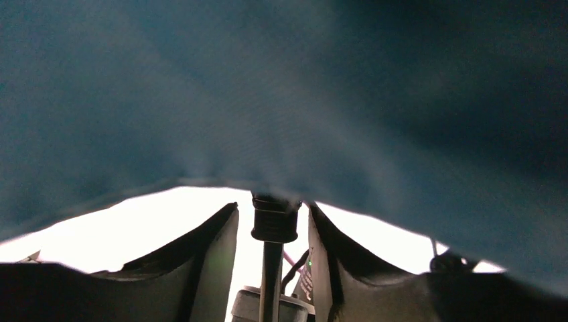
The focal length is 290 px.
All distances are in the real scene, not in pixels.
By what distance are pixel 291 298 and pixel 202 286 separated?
9.9 cm

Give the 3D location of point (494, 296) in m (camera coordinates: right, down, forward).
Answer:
(0.023, 0.015, 0.032)

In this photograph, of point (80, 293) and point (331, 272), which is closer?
point (80, 293)

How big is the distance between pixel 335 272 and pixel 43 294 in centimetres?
5.7

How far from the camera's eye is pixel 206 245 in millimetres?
89

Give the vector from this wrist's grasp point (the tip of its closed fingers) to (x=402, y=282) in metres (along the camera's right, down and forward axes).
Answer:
(0.023, -0.009, -0.111)

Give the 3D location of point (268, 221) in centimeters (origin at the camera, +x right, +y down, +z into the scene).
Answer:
(-0.8, 2.5, 12.4)

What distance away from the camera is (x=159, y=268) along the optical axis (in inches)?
2.72

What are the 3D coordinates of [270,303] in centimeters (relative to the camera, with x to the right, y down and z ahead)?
(-0.9, 6.9, 14.2)

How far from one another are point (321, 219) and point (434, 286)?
88mm

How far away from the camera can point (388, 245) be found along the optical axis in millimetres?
616

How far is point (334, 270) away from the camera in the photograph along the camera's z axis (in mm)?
72

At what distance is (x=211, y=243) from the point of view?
3.60 inches

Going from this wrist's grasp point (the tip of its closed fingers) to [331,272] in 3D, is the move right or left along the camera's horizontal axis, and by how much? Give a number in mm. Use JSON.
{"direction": "right", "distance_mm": 19}

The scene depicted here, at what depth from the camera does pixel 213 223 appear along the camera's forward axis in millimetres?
112

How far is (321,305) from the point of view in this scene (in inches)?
3.27

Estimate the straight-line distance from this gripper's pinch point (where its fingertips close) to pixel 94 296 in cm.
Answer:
11.1

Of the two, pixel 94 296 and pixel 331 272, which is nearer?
pixel 94 296

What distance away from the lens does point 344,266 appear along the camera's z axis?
7.4 centimetres

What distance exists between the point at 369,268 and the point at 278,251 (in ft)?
0.208

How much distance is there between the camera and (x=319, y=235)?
0.102 meters

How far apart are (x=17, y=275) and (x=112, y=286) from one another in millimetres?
12
